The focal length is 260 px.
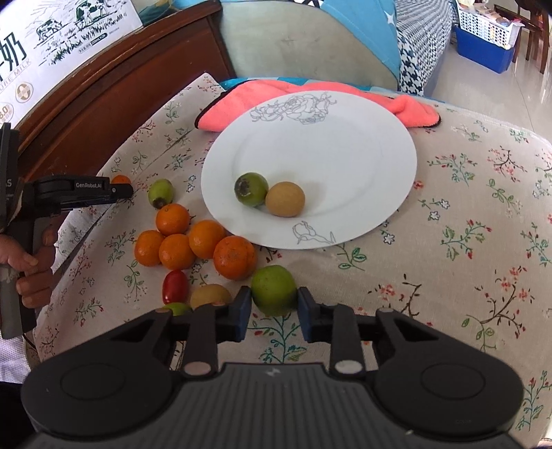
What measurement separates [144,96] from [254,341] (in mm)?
378

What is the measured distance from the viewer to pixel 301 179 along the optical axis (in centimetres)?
22.3

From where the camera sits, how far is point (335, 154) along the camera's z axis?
230 mm

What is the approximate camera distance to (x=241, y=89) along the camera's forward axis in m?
0.306

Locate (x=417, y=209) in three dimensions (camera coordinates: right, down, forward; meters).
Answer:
(0.118, -0.019, 0.186)

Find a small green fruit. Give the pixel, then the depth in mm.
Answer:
(160, 193), 247 mm

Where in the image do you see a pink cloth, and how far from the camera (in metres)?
(241, 103), 0.295 metres

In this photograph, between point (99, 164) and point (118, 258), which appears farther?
point (99, 164)

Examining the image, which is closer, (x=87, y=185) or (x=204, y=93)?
(x=87, y=185)

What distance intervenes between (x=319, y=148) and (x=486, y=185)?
0.173 m

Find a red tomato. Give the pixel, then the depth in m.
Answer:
[175, 285], 0.186 m

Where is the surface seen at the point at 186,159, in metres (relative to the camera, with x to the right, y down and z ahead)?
(-0.109, -0.093, 0.305)

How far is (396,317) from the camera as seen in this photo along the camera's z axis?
79mm

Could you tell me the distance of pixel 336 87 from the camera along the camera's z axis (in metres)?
0.277

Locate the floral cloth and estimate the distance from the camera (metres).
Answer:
[466, 206], 0.175 metres

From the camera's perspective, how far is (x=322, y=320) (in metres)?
0.096

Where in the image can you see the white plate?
(345, 145)

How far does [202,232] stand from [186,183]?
0.349 feet

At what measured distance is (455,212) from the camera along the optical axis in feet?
0.573

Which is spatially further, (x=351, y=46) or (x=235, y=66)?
(x=235, y=66)

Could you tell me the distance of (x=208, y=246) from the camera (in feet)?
0.630

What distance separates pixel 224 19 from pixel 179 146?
277 millimetres
